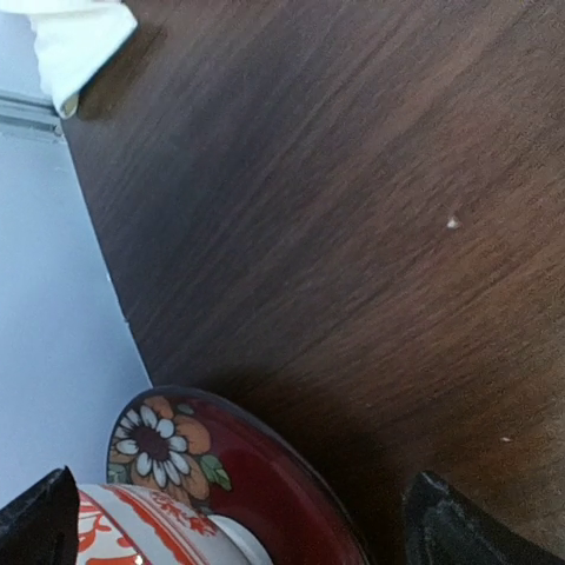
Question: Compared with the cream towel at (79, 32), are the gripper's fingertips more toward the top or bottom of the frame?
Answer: The gripper's fingertips are closer to the bottom edge than the cream towel at (79, 32).

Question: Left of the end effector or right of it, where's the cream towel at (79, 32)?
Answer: Hmm, left.

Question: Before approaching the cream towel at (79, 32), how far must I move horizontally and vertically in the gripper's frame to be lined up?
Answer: You'd move 10 cm left and 16 cm up.

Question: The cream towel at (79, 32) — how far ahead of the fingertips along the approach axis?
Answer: Looks like 19 cm.

